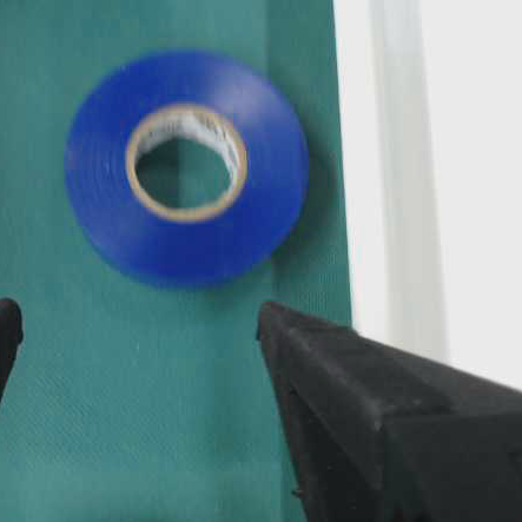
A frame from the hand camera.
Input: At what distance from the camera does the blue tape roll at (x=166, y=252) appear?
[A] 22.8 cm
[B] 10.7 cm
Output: [A]
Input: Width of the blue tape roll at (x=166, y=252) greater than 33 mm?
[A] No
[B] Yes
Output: [B]
